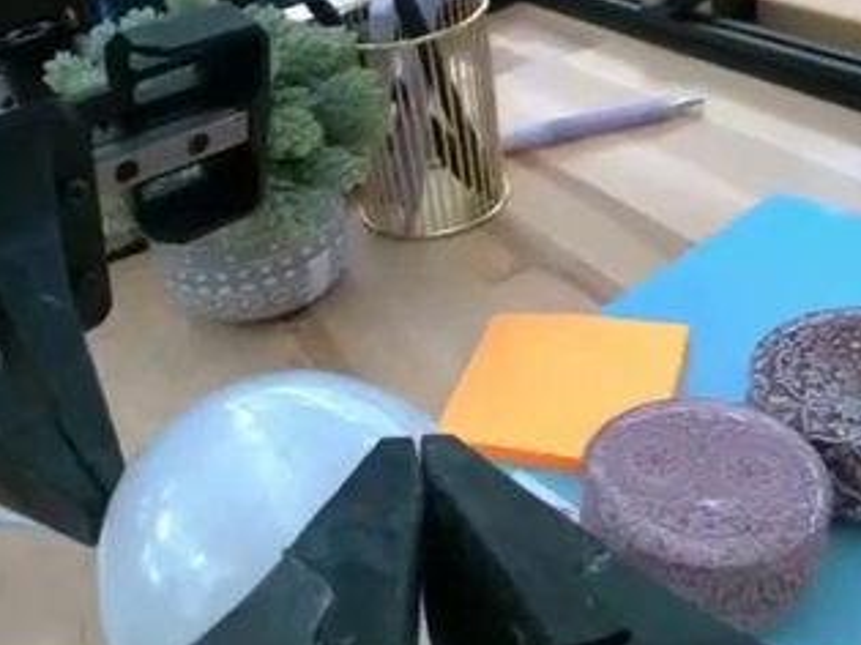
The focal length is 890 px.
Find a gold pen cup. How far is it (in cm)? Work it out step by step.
Pixel: (433, 189)
Edges: (418, 40), (438, 236)
Size in the image = sqrt((438 - 418)**2 + (236 - 40)**2) = 197 px
Real size ~ 9.5 cm
Depth = focal length * real size / size in the image = 890 * 9.5 / 197 = 42.9 cm
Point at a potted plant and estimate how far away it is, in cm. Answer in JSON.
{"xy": [250, 271], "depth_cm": 38.0}
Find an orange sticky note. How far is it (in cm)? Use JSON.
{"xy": [567, 367], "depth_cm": 32.8}
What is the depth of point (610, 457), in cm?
24.5
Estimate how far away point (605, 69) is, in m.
0.553
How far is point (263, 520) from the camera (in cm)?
11.6
